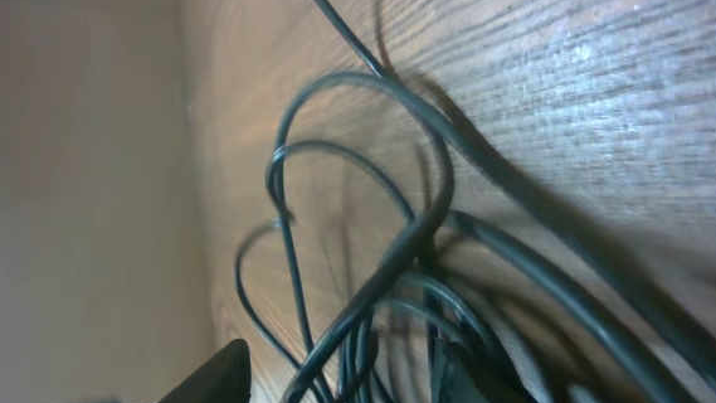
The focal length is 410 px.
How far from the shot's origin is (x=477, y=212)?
0.107 metres

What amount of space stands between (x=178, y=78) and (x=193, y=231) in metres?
0.257

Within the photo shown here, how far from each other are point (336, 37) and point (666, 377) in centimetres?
15.2

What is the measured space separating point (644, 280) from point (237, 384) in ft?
0.260

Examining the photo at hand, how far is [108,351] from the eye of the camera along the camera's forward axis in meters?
0.647

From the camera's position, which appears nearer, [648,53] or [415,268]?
[648,53]

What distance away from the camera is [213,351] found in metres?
0.716

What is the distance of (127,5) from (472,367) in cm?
77.2

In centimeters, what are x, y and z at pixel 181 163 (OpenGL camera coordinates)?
(-29.7, 6.4, -68.0)

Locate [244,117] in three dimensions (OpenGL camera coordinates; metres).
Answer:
(-0.090, 0.066, -0.321)

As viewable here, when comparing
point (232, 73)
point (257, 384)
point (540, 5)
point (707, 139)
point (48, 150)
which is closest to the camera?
point (707, 139)

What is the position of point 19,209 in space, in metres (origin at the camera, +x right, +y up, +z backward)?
(-0.505, -0.012, -0.590)

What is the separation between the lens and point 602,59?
0.076 m

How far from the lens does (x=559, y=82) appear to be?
0.083 m

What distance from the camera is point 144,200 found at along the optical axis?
0.659 metres

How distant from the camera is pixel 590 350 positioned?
8.3 cm

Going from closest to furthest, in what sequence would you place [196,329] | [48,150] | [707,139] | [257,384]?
[707,139], [257,384], [48,150], [196,329]

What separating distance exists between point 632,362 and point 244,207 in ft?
1.053

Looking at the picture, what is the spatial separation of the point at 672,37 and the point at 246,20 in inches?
10.98

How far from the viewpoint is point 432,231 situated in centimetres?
12.3

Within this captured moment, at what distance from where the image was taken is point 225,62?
1.206ft

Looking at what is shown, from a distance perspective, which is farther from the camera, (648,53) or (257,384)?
(257,384)

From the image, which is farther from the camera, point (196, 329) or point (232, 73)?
point (196, 329)
